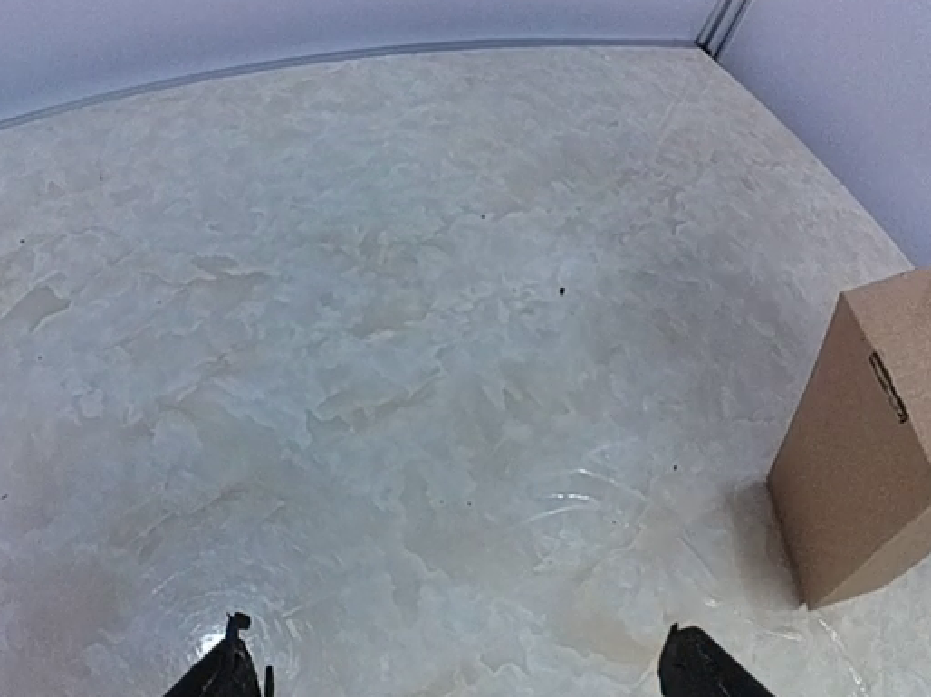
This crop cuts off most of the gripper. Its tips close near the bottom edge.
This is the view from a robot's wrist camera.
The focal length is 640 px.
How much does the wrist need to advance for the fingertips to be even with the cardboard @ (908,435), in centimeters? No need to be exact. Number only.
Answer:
12
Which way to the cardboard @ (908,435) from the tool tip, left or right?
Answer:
right
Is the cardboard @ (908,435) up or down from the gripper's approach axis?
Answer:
down
